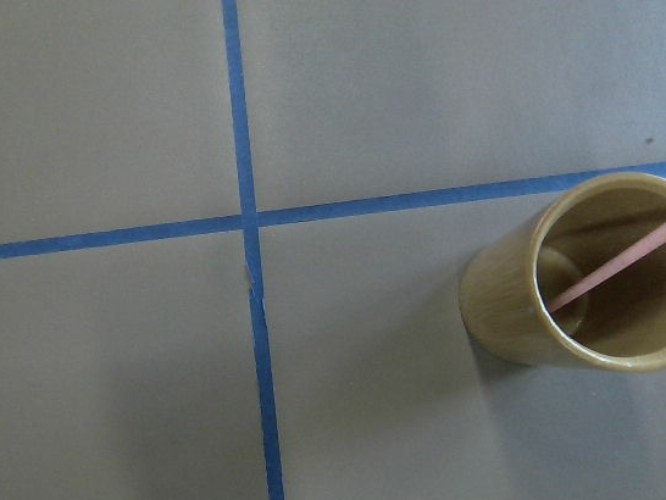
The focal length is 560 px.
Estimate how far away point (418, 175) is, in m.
0.371
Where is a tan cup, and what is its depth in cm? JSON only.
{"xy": [625, 326], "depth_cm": 29.5}
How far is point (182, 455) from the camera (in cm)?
36.6
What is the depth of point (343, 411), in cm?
36.2
